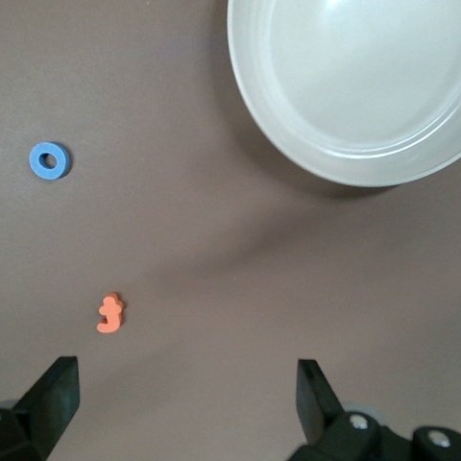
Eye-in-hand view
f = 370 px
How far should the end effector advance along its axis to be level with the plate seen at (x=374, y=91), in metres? 0.105 metres
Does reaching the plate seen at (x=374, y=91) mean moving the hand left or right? right
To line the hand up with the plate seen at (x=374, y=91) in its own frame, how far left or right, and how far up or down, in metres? 0.120 metres right, 0.144 metres up
